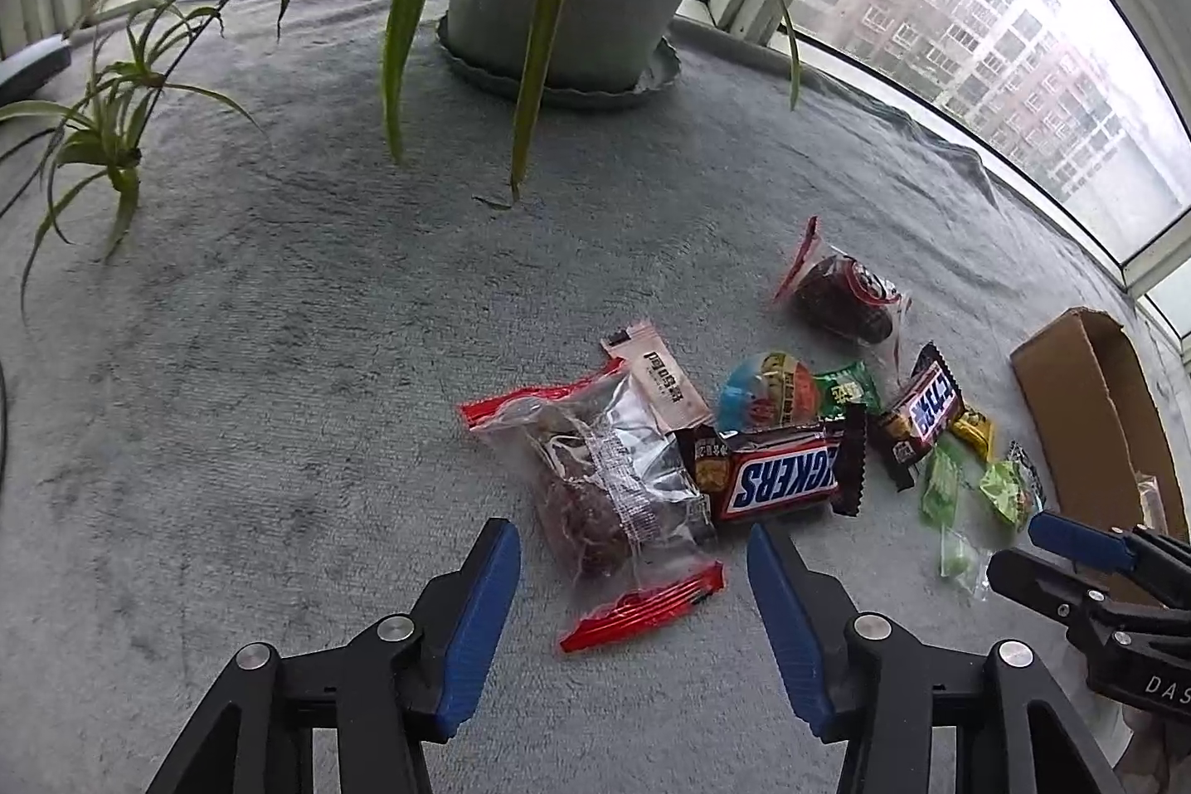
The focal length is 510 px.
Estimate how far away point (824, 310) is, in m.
0.212
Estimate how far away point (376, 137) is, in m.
0.193
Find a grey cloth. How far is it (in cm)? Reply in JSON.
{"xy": [245, 454], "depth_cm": 12.4}
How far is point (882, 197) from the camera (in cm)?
31.1
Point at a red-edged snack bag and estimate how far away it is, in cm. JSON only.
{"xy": [623, 513], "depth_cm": 12.9}
